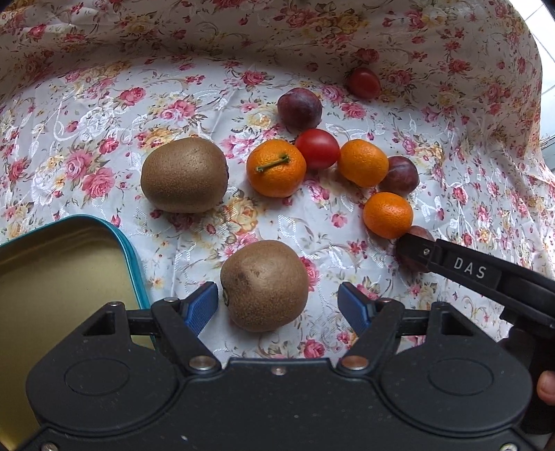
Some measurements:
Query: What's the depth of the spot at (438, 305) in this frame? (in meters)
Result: 0.086 m.
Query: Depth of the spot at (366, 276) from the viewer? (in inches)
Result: Roughly 7.9 in from the viewpoint.
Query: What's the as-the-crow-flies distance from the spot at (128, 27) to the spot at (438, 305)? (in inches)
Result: Roughly 12.9 in in a straight line.
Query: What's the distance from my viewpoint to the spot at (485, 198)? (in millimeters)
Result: The spot at (485, 198) sits about 280 mm away.
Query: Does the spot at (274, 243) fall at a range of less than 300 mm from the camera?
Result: Yes.
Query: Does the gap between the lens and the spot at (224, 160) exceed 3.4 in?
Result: Yes.
